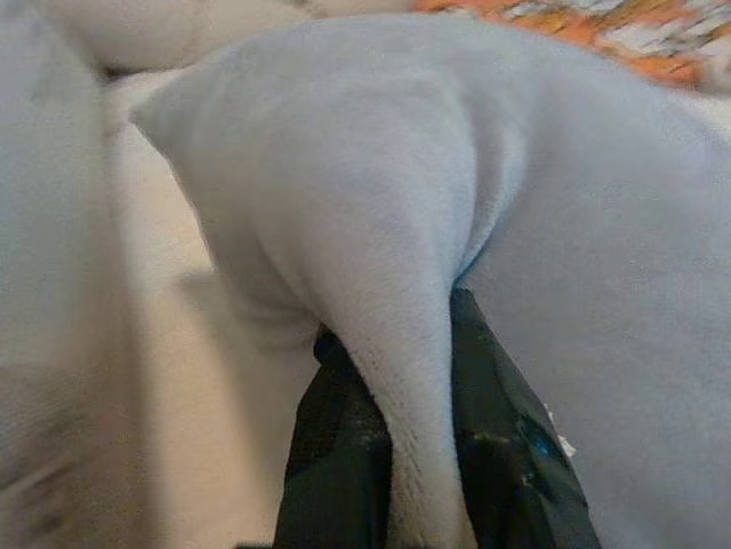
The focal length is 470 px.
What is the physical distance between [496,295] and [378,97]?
5.4 cm

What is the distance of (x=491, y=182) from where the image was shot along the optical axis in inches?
4.05

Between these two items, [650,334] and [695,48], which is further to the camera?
[695,48]

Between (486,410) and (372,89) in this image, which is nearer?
(486,410)

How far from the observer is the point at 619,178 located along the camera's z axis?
0.118 metres

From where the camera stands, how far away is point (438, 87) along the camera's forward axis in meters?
0.122

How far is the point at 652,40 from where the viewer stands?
0.820 meters

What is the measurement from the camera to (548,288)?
10.1 cm

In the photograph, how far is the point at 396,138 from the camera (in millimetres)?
92

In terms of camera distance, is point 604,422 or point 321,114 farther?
point 321,114

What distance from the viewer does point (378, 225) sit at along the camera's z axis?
0.231 ft

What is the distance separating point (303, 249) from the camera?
0.077 metres

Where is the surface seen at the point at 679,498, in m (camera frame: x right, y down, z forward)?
(0.052, 0.037, 0.078)

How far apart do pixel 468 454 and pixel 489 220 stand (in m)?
0.054

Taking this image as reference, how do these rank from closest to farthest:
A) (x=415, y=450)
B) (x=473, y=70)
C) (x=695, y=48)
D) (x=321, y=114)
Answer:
1. (x=415, y=450)
2. (x=321, y=114)
3. (x=473, y=70)
4. (x=695, y=48)

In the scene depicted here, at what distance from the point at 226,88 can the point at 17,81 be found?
1.102ft

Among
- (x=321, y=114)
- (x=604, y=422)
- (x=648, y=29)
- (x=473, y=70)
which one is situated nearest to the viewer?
(x=604, y=422)

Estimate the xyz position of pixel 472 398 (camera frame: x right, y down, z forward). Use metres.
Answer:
(0.014, 0.016, 0.061)

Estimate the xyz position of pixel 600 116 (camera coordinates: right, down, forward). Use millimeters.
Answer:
(66, -46, 130)

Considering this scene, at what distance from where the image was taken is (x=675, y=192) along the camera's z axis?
0.116 meters

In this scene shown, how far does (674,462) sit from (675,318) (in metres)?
0.031

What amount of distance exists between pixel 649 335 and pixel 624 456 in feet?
0.088

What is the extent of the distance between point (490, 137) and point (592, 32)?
3.196ft
